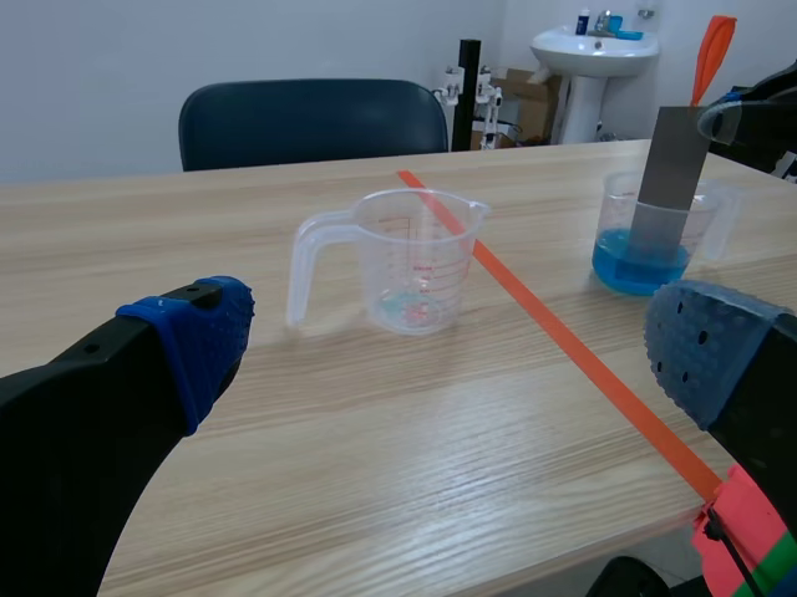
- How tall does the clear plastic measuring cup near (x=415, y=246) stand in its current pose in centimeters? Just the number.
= 8.7
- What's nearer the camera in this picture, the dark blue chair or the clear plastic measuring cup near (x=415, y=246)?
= clear plastic measuring cup
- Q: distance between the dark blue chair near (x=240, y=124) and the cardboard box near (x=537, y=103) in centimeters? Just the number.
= 225.8
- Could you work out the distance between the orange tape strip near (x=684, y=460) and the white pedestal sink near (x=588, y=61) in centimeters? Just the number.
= 251.5
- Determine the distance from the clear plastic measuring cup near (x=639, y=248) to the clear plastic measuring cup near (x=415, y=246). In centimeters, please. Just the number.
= 20.7
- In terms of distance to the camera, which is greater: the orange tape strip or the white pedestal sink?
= white pedestal sink
